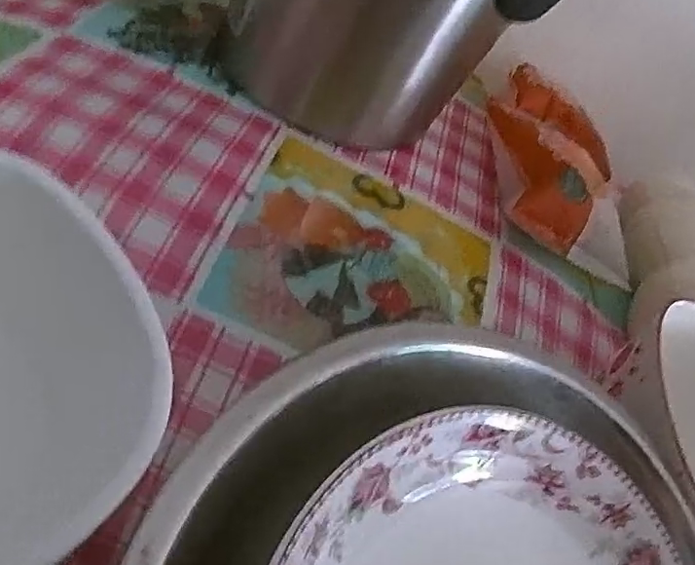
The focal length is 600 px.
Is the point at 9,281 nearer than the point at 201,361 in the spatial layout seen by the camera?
Yes

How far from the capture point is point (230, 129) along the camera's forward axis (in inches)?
10.40

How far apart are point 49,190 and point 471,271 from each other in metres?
0.198

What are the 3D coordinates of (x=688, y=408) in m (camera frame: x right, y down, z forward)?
(0.147, 0.043, 0.223)

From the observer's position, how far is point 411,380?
0.158 m

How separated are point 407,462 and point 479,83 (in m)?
0.327

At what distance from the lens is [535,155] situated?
31.1 centimetres

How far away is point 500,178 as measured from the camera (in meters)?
0.331

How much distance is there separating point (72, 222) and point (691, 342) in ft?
0.874

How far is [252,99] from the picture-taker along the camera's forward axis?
0.945 feet

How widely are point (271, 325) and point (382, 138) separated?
13.3cm

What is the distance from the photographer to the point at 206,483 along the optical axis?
0.114 m

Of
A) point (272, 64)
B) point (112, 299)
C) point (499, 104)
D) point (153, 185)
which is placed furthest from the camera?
point (499, 104)

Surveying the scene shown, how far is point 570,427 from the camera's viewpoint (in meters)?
0.183

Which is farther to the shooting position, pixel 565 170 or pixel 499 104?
pixel 499 104

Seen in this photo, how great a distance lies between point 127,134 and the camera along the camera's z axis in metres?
0.234

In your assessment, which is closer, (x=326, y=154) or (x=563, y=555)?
(x=563, y=555)

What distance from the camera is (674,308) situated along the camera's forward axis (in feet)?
0.805

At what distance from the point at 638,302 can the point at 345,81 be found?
19.5 cm

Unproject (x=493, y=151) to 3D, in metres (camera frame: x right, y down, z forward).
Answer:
(0.085, -0.080, 0.340)

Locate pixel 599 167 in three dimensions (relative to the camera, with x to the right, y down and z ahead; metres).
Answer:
(0.165, -0.085, 0.370)

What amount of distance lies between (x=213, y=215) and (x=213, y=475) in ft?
0.433

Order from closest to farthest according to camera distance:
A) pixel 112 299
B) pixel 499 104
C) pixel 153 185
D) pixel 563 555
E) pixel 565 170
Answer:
pixel 112 299 < pixel 563 555 < pixel 153 185 < pixel 565 170 < pixel 499 104
